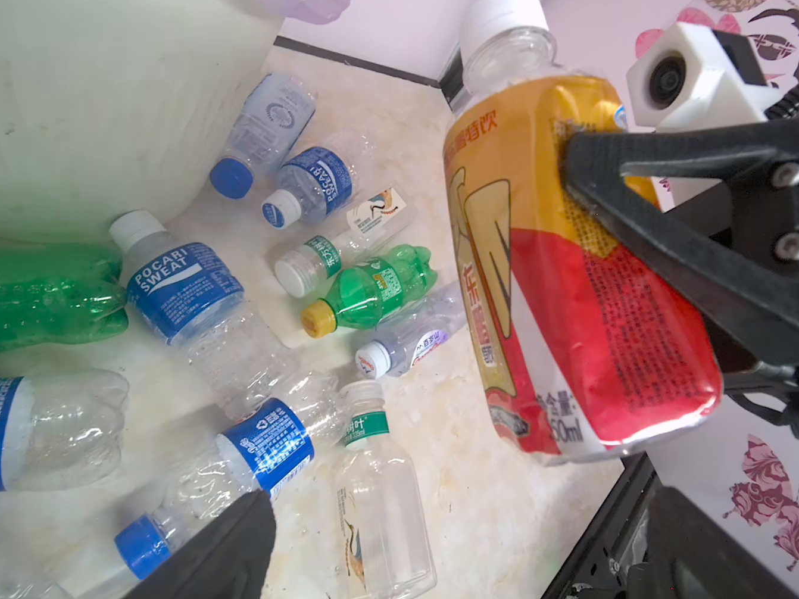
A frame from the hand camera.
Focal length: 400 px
| the Pocari Sweat bottle @ (186,292) longest dimension | 15.8 centimetres |
| sensor-to-green bottle @ (59,290) distance | 24.1 centimetres |
